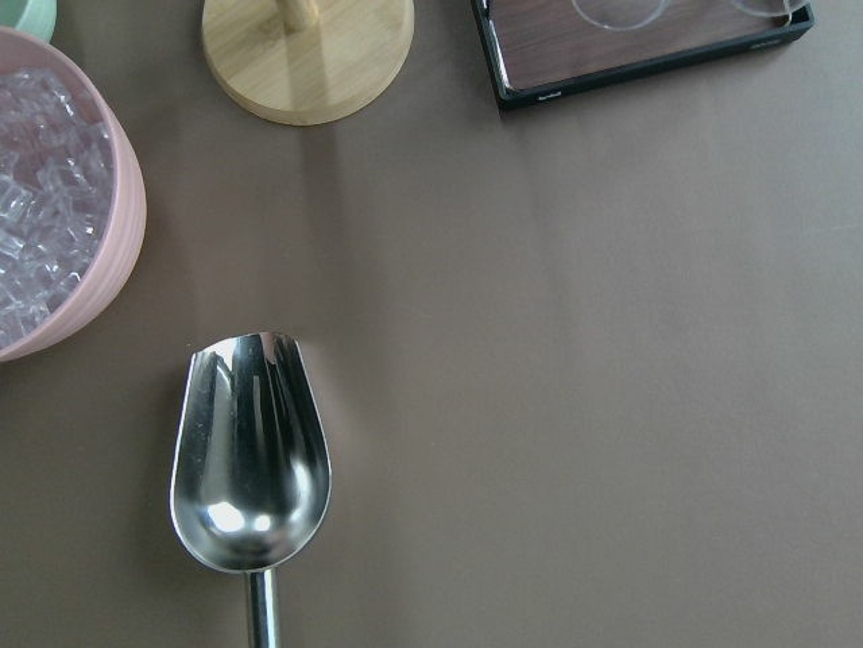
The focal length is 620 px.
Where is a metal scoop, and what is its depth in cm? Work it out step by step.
Pixel: (250, 479)
Endpoints: (171, 477), (328, 499)
Span in pixels = √((328 - 171)² + (499 - 477)²) = 159 px
Real span ≈ 9.8 cm
Depth = focal length · real span / span in pixels = 620 · 9.8 / 159 = 38.2 cm
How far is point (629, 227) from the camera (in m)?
0.42
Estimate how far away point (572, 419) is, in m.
0.40
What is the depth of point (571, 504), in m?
0.40
